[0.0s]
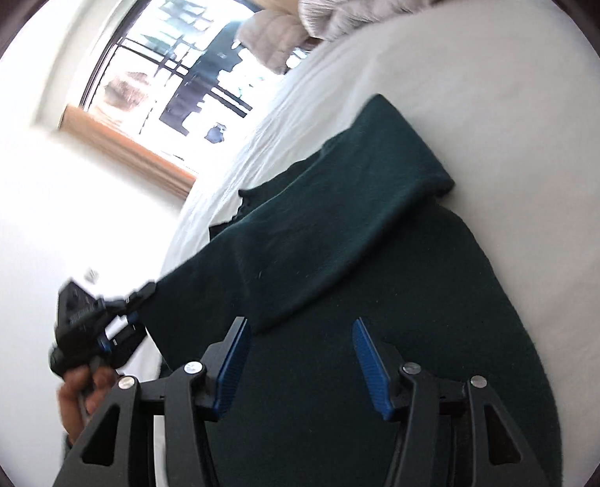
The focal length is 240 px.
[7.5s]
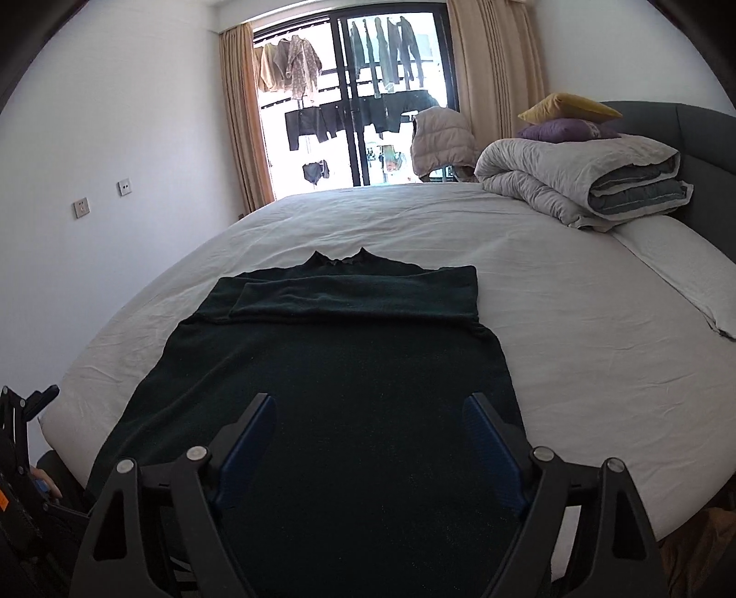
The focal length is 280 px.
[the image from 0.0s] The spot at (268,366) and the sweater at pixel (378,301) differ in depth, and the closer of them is the sweater at pixel (378,301).
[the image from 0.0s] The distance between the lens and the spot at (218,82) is 188.8 centimetres.
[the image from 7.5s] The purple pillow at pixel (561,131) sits 71.2 centimetres from the camera.
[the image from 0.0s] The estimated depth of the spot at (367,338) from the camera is 9.3 centimetres.
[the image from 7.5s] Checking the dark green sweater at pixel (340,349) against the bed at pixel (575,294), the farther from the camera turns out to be the bed.
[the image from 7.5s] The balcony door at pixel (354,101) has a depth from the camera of 198.9 centimetres.
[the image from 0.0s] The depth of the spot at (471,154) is 13.4 centimetres.
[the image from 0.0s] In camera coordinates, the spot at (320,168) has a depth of 23.3 centimetres.
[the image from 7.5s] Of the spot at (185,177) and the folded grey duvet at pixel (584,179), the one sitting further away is the spot at (185,177).
